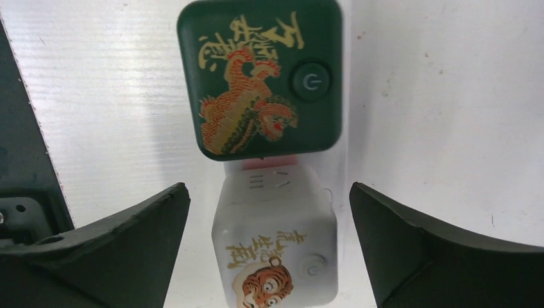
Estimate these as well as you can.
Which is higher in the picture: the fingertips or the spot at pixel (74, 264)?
The fingertips.
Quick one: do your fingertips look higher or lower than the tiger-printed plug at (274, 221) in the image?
Higher.
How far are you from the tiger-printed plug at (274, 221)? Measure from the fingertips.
3.5 centimetres.
